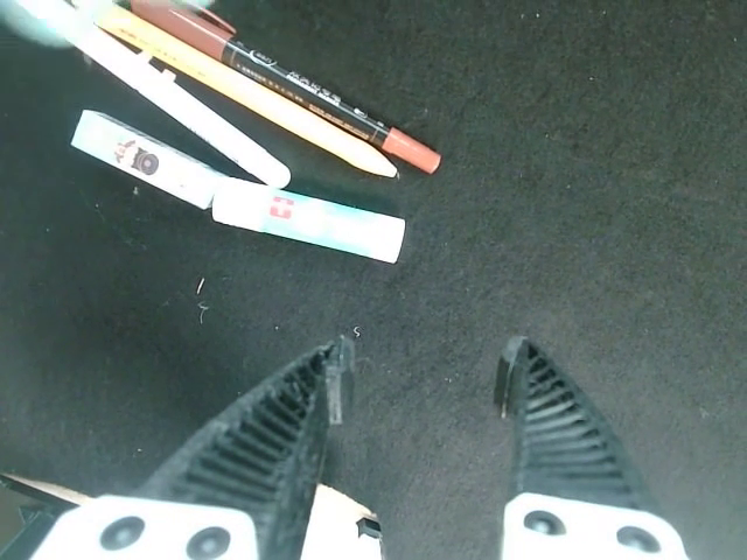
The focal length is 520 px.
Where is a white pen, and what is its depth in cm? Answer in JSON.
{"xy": [131, 67], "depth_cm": 22.4}
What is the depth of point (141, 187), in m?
0.24
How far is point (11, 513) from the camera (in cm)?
25.9
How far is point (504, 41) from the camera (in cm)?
23.8
